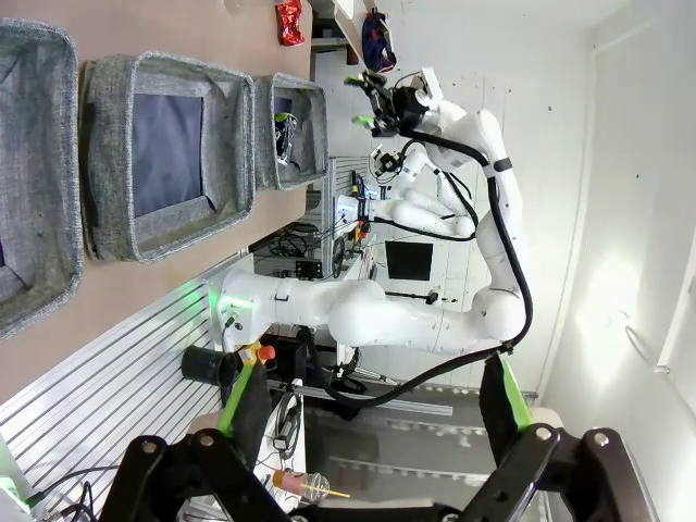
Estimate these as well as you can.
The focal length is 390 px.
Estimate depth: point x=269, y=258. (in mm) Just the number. 2140
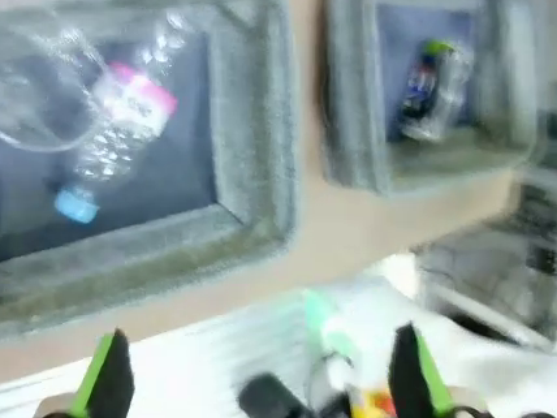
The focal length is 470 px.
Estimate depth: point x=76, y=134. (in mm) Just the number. 344
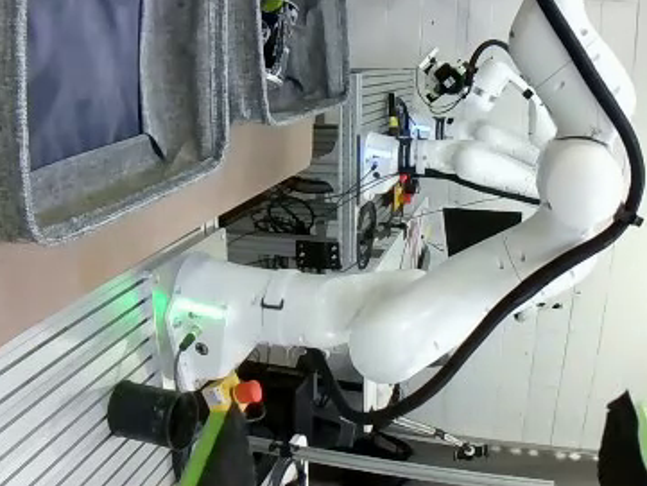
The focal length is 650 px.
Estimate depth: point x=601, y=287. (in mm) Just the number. 3472
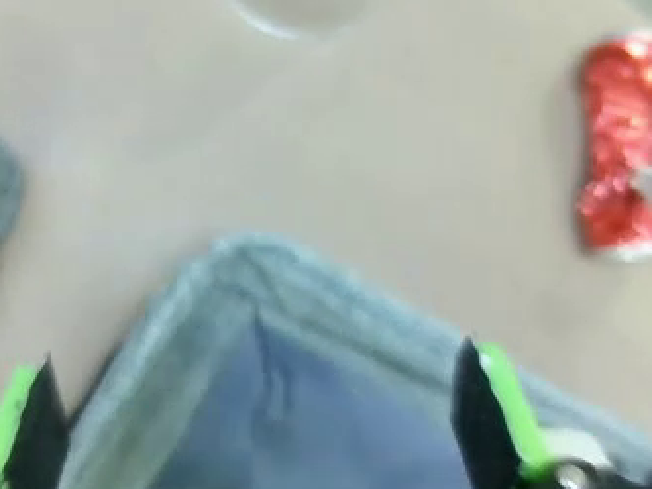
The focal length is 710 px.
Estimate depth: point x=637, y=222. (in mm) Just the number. 363
